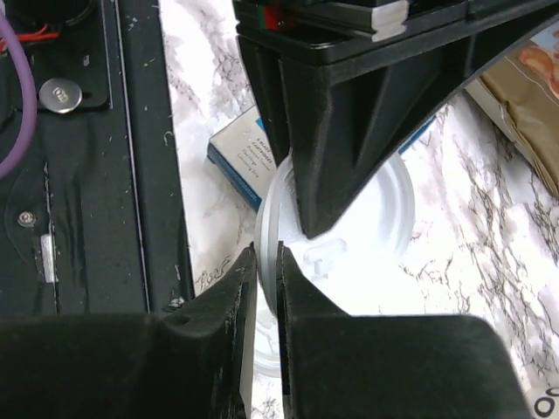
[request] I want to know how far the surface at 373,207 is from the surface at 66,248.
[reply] 228 millimeters
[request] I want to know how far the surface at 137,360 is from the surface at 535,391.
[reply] 418 millimeters
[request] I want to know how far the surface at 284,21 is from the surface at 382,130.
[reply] 44 millimeters
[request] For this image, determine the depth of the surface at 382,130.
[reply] 110 millimeters
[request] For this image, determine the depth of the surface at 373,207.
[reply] 162 millimeters
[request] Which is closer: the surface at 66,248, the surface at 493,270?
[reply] the surface at 66,248
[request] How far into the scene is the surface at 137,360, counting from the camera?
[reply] 34 millimeters
